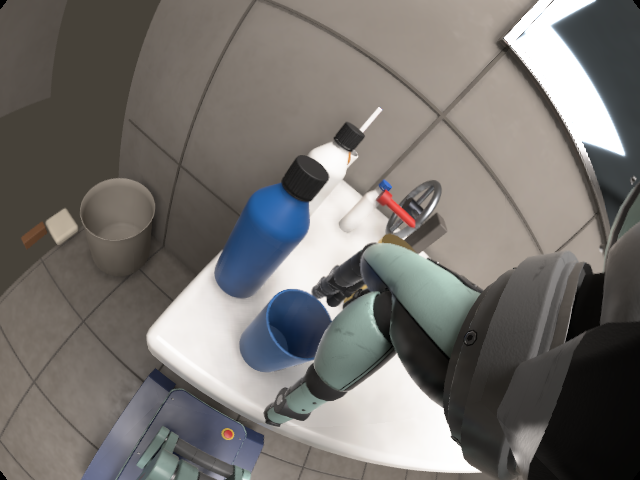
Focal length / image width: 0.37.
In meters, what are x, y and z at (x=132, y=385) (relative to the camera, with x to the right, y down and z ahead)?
(-0.758, 0.589, 0.618)

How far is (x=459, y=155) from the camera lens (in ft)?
1.651

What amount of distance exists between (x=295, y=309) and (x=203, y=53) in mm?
788

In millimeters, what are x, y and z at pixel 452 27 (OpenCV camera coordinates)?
(309, -496, 332)

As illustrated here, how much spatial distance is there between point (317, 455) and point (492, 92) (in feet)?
5.128

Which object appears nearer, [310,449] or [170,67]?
[170,67]

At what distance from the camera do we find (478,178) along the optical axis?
0.514 metres

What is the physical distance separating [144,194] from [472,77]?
1.285 metres

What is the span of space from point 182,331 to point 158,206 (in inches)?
39.57

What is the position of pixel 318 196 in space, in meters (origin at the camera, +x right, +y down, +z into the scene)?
(-0.002, -0.057, 0.306)

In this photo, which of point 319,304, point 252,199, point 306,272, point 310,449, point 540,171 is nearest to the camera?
point 252,199

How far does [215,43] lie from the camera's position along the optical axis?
1.616 feet

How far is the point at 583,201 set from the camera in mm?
399

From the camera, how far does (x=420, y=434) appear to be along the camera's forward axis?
259 millimetres

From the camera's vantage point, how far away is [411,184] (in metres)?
0.586

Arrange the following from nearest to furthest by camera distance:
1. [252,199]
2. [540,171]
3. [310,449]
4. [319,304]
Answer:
[252,199], [319,304], [540,171], [310,449]

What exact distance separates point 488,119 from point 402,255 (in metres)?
0.583

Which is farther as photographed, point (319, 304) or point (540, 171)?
point (540, 171)

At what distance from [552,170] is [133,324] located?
1.613m

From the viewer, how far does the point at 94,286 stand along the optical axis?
727 mm

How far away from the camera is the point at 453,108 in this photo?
447 mm

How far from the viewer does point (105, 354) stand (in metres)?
0.612

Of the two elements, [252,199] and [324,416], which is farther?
[324,416]
